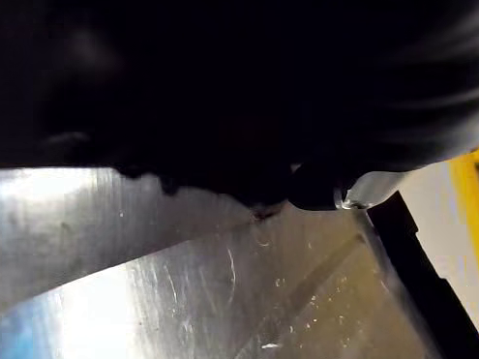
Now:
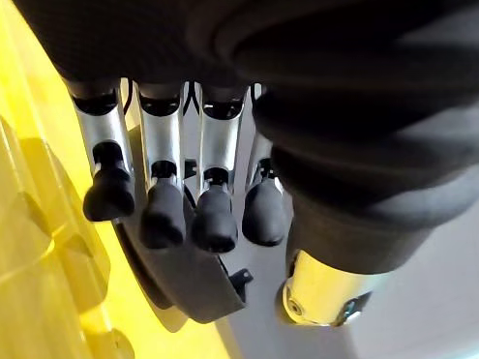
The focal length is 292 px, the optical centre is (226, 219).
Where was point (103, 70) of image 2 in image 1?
moved
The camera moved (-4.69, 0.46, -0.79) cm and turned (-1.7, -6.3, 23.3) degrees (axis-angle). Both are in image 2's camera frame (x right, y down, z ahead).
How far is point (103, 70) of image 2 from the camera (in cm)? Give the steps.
In image 1: it moved, so can't triangulate
Depth ≈ 7.6 cm
